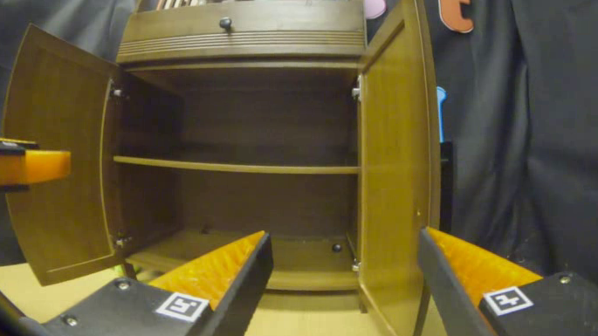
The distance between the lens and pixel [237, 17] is 478 millimetres.
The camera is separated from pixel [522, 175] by 791 millimetres.
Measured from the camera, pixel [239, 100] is 744 millimetres away.
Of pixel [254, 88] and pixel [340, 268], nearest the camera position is pixel [340, 268].
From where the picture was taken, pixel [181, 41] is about 479 millimetres away.
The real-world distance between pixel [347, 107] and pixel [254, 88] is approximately 257 millimetres.
